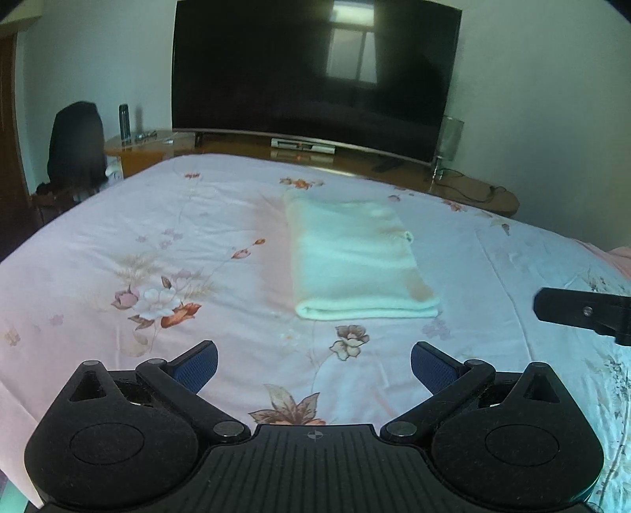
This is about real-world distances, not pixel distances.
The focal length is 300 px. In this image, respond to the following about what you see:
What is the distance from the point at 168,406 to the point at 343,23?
1.211 metres

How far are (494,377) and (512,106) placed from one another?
149.1 cm

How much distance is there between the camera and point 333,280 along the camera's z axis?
0.357 m

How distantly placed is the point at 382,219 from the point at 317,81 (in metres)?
0.793

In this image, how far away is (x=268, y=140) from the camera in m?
1.160

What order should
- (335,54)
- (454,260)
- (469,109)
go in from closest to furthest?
(454,260) → (335,54) → (469,109)

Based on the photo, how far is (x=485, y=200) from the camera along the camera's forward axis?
100.7cm

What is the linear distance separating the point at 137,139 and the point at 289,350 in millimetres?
1620

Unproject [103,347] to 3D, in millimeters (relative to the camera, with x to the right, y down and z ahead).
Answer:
(-224, 75, 237)

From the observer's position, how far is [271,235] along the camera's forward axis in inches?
17.06

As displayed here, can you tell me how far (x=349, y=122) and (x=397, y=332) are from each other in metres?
0.974

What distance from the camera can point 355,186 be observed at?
2.106 ft

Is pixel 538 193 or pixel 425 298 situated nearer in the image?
pixel 425 298

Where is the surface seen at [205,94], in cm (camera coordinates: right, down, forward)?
(-49.8, -79.2, 104.0)

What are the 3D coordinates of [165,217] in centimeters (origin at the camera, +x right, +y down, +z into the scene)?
(-26.3, -9.8, 44.6)

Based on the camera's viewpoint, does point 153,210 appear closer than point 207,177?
Yes

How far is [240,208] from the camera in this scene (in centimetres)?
49.1

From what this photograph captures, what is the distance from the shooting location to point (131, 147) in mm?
1160

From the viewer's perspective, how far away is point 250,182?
586 mm

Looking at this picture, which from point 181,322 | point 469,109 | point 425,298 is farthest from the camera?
point 469,109

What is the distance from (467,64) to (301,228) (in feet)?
4.043

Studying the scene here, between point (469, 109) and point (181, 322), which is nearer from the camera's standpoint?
point (181, 322)

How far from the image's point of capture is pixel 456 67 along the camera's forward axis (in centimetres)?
96.9
